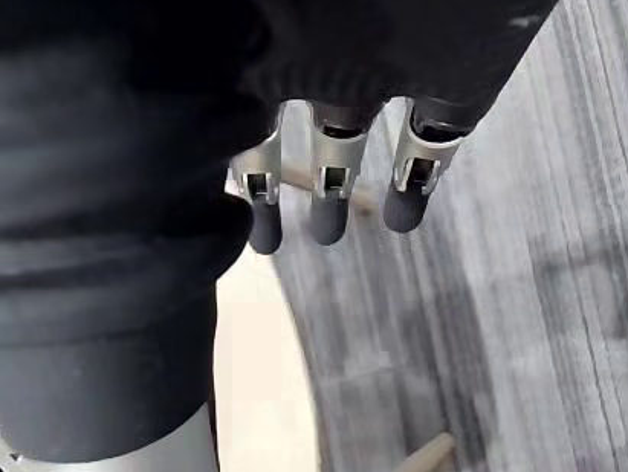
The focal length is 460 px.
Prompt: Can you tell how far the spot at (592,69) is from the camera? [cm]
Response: 56.6 centimeters

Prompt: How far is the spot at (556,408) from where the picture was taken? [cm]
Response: 54.8 centimeters

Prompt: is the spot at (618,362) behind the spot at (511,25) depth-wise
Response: Yes

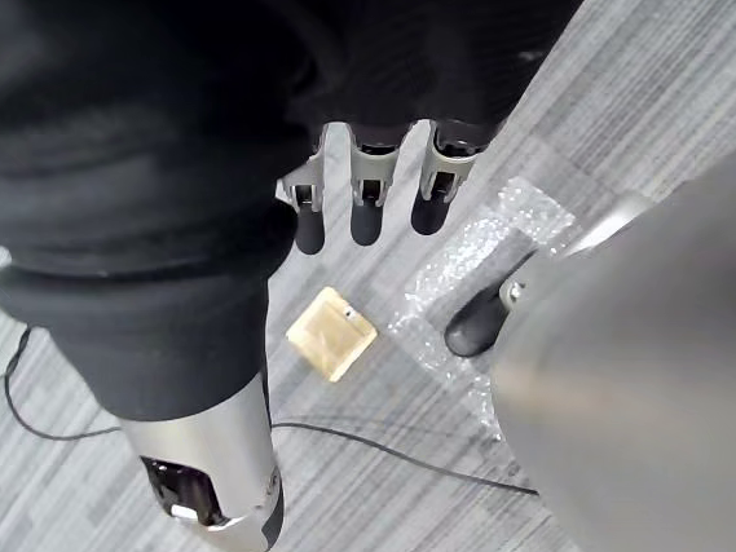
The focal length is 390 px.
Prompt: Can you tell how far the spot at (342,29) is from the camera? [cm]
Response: 5.2 centimeters

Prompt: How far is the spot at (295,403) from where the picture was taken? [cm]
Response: 60.9 centimeters

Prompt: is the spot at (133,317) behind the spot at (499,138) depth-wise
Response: No

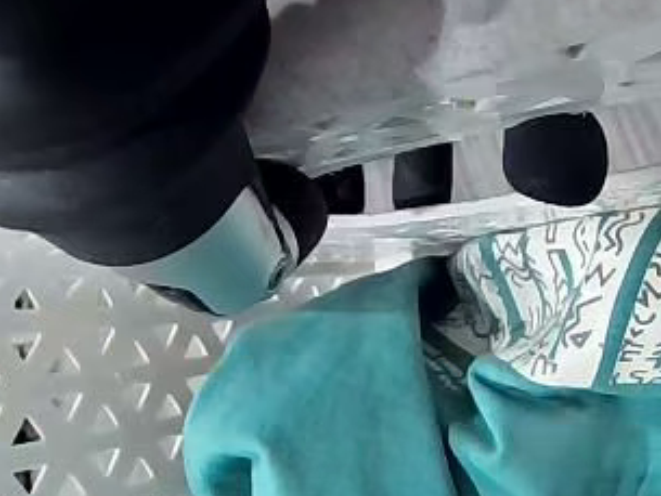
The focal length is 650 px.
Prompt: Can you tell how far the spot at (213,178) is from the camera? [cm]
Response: 7.5 centimeters

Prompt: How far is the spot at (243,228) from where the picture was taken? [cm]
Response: 8.7 centimeters

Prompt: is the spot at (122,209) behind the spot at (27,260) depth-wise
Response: No

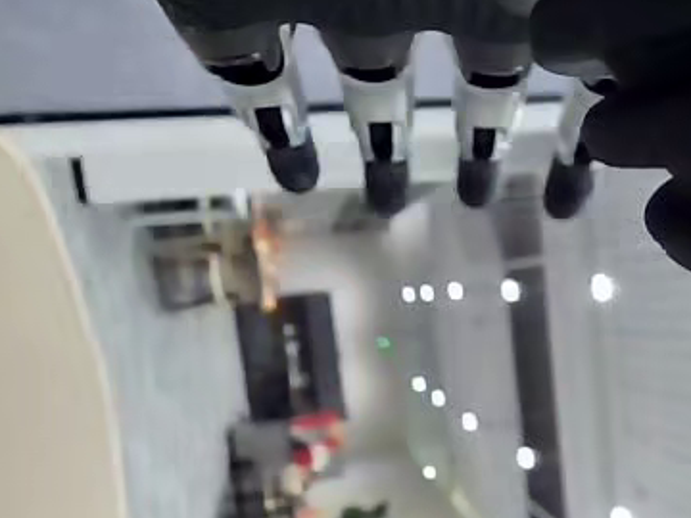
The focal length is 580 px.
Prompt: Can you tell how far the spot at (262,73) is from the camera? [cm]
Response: 12.0 centimeters

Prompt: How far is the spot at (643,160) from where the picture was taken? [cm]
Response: 6.1 centimeters

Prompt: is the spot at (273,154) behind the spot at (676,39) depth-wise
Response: Yes

